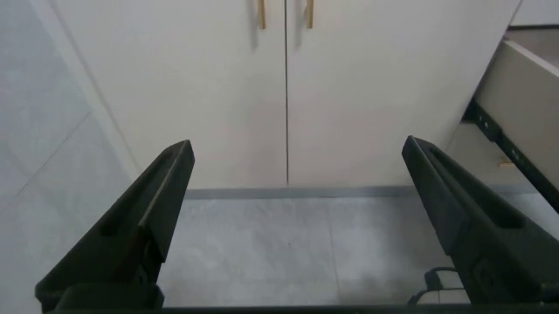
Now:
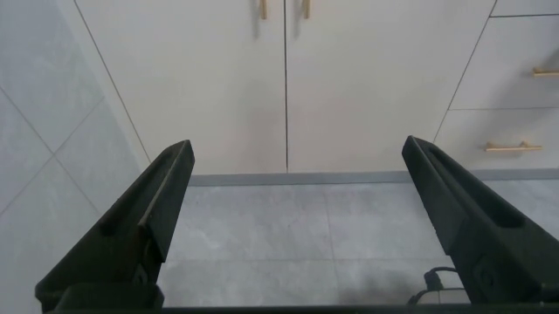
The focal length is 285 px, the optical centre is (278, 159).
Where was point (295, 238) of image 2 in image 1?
[296, 256]
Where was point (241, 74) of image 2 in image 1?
[238, 86]
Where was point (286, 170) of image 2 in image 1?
[286, 183]
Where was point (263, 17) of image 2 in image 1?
[262, 27]
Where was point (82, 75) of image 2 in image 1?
[66, 88]
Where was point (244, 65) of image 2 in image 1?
[242, 77]
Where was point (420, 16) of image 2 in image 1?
[433, 25]
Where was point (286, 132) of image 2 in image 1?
[286, 146]
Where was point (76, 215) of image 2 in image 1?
[59, 240]
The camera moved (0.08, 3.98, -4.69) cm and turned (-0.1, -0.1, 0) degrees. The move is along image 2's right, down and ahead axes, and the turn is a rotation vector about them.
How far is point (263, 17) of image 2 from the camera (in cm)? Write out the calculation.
Same point in image 1: (262, 27)
Lens distortion: small
With the camera's turn undone = (262, 27) rotated by (0.1, 0.1, 0) degrees = (262, 26)
Disparity in y = 26 - 17 = 9 px, too small to triangulate
Depth by eye ~ 54.0 cm
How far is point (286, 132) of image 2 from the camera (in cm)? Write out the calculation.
Same point in image 1: (286, 146)
Lens distortion: small
With the camera's turn undone = (286, 146) rotated by (0.1, 0.1, 0) degrees = (286, 146)
Disparity in y = 146 - 132 = 14 px
Pixels from centre = 146 - 159 = -13 px
Depth = (focal length * move down - pixels from centre * move ahead) / disparity = (285 * 3.98 - (-13) * (-4.69)) / 14 = (1134.3 - 60.97) / 14 = 1073.33 / 14 = 76.7 cm
